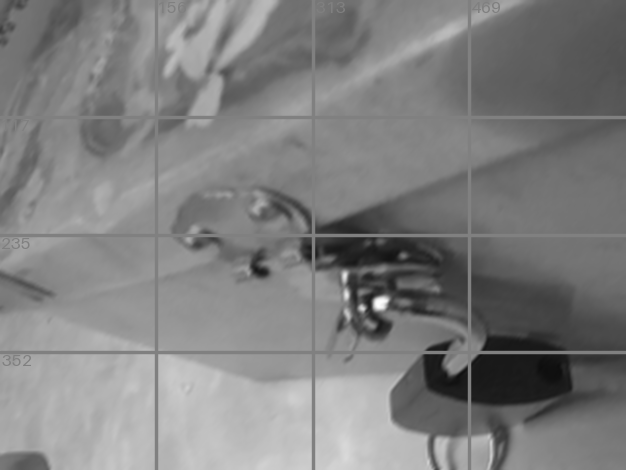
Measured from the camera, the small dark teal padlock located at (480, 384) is 12.1 cm away.
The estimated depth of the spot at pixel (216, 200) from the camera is 9.0 cm.
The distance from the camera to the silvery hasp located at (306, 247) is 9.3 cm.
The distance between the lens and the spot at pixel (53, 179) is 13.6 cm.
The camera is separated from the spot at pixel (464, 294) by 11.2 cm.
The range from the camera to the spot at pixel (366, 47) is 6.6 cm.
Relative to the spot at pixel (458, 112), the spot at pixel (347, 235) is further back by 3.1 cm.
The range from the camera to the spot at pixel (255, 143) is 7.9 cm.
